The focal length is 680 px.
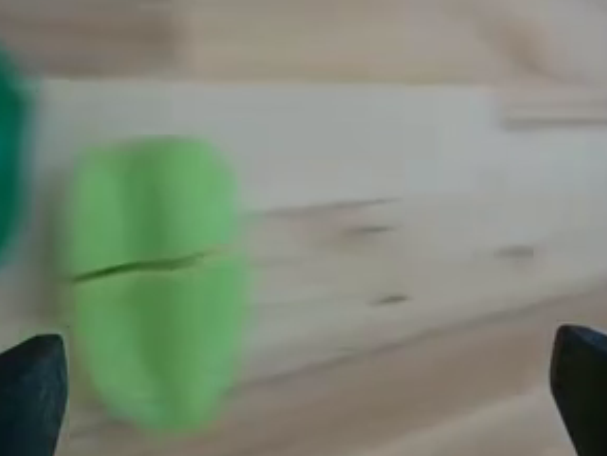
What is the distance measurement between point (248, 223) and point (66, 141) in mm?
64

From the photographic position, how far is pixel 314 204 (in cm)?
23.9

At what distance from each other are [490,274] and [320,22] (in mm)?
124

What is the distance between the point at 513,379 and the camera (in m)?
0.289

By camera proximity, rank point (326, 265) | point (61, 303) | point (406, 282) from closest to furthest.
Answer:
point (61, 303)
point (326, 265)
point (406, 282)

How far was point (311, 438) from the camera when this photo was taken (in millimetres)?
226

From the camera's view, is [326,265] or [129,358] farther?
[326,265]

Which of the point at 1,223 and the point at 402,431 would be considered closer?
the point at 1,223

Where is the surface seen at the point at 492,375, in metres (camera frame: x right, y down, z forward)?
(0.076, 0.060, 0.282)

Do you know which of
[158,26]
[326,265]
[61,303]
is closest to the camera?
[61,303]

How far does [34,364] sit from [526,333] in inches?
9.68

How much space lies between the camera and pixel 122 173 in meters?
0.163

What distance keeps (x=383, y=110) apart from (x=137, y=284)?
0.137 meters

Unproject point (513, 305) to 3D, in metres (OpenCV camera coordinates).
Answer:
(0.088, 0.033, 0.295)

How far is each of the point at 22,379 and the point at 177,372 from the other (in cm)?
8.5

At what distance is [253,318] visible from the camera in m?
0.218

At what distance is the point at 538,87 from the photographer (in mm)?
325

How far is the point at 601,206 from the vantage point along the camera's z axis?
34.3 cm

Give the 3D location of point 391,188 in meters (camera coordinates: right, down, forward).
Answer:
(0.033, -0.015, 0.262)

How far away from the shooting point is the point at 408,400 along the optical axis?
253 mm

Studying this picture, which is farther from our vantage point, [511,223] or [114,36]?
[511,223]

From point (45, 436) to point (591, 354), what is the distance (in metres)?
0.078

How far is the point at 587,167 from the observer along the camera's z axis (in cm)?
34.1
